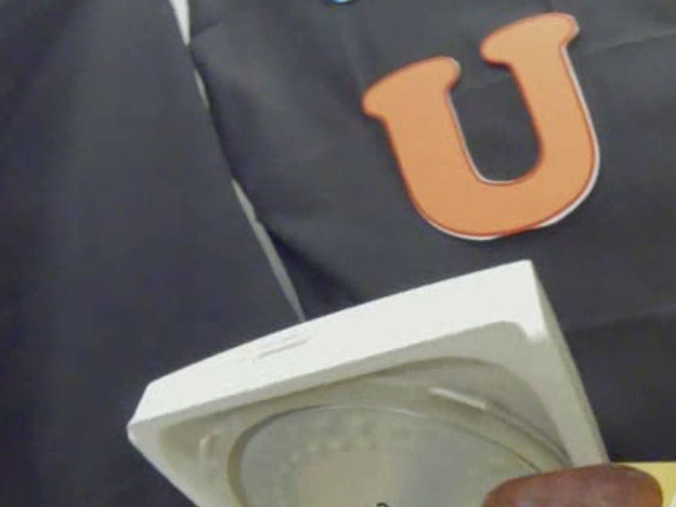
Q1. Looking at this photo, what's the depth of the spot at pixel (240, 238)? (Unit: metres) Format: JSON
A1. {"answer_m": 0.797}

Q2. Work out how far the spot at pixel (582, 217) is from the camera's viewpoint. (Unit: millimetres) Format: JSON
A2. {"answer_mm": 601}

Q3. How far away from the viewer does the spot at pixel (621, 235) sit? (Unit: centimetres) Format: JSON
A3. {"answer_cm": 57.1}

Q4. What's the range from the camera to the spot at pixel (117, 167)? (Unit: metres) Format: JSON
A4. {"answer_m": 0.855}

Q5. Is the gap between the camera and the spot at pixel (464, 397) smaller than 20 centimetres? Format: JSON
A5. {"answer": true}

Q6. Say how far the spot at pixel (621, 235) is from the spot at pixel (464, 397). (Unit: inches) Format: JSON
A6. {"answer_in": 20.1}

